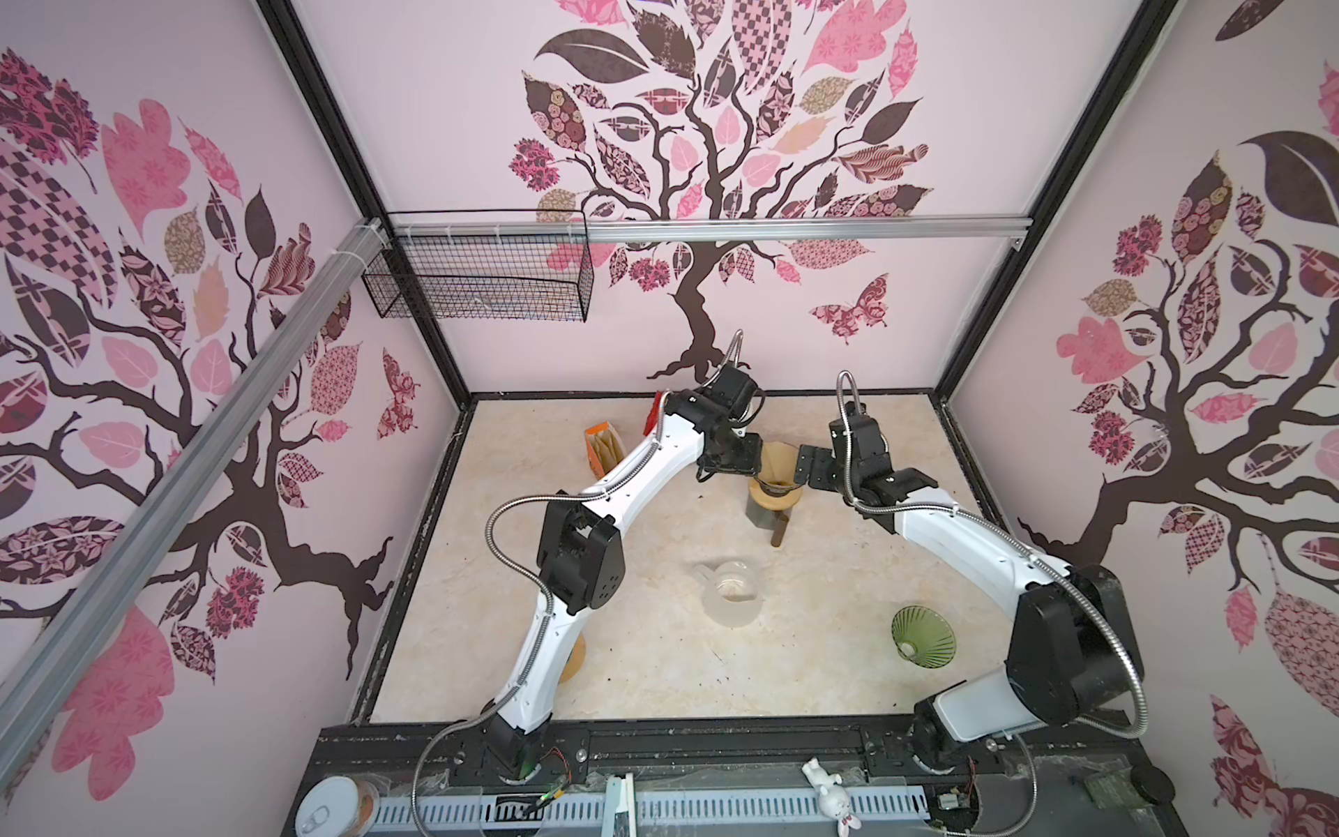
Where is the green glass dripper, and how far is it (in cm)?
(922, 636), 84.4 cm
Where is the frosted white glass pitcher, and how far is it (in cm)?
(732, 595), 91.6 cm
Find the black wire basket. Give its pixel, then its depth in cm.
(465, 266), 96.5 cm
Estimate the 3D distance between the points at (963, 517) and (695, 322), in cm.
73.7
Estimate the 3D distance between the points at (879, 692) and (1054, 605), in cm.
45.9
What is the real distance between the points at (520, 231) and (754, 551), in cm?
73.8
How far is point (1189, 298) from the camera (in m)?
0.677
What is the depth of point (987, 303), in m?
1.065
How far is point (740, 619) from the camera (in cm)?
88.4
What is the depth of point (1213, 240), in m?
0.647
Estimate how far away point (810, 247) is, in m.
1.004
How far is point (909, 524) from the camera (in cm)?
60.3
